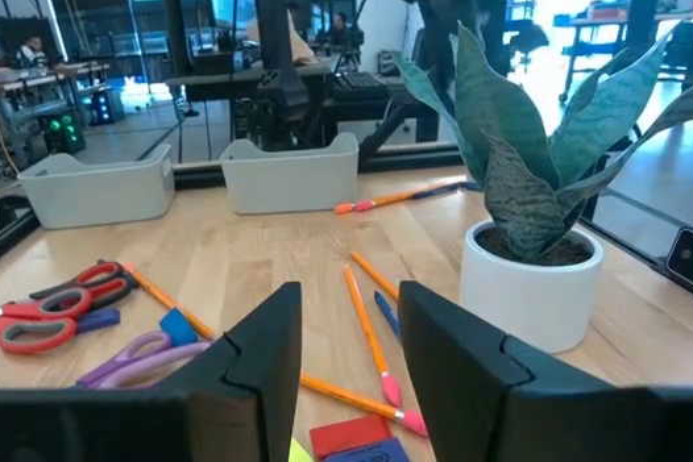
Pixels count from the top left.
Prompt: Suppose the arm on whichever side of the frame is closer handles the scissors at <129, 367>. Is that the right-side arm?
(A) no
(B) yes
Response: (A) no

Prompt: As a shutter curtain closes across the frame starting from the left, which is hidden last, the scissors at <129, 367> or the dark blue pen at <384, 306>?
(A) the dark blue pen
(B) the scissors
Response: (A) the dark blue pen

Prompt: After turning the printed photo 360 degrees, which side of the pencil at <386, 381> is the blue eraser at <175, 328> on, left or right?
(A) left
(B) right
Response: (A) left

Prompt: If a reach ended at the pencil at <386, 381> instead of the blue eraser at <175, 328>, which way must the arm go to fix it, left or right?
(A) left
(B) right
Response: (A) left

